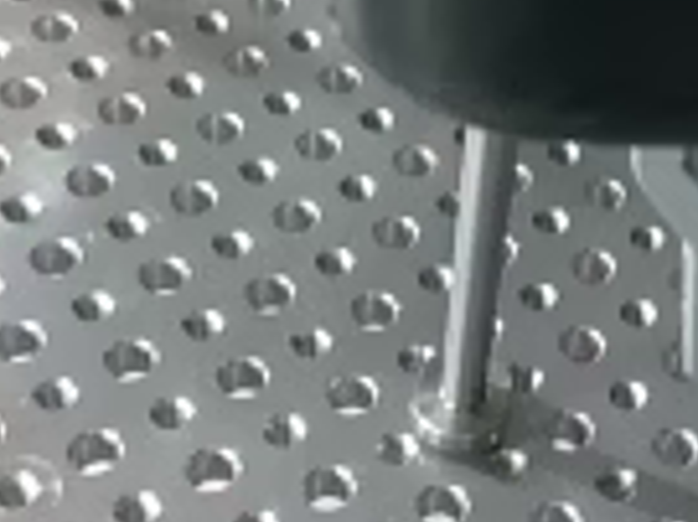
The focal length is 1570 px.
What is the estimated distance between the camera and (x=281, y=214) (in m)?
0.32

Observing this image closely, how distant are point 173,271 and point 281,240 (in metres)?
0.02

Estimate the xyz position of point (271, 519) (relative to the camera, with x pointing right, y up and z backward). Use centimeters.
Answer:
(-1.3, -4.4, -27.6)

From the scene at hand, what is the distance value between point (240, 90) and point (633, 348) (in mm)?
102

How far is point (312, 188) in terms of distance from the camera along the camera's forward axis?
1.058 ft

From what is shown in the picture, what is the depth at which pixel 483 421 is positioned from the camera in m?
0.28

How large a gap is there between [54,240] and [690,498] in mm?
130

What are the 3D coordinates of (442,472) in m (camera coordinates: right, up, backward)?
(0.016, -0.038, -0.281)

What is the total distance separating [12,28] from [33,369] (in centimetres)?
8.9

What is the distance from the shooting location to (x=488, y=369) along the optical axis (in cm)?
29.0

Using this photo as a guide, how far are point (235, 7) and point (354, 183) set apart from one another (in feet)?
0.18

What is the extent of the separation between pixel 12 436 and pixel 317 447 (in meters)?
0.05

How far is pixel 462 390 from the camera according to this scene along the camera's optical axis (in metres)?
0.28

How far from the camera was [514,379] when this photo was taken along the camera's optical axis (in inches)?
11.69

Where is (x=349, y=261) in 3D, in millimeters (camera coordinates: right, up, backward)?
(0, 0, -313)

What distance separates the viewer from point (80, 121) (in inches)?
13.11

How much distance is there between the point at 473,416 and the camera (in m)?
0.28

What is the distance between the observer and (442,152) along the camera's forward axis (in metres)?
0.33
